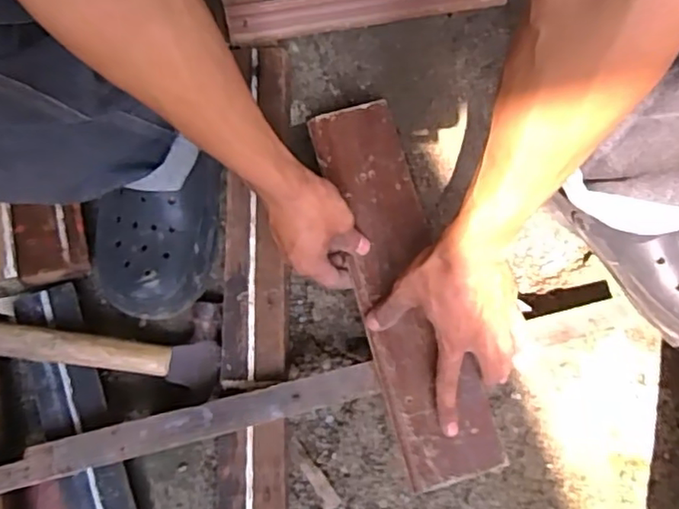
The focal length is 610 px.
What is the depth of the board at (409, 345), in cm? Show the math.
Edges: (338, 110), (464, 480)
Real size: about 36.1 cm
Size in pixels = sqrt((464 - 338)^2 + (480 - 110)^2) = 391 px
Distance = focal length * real size / size in pixels = 610 * 36.1 / 391 = 56.3 cm
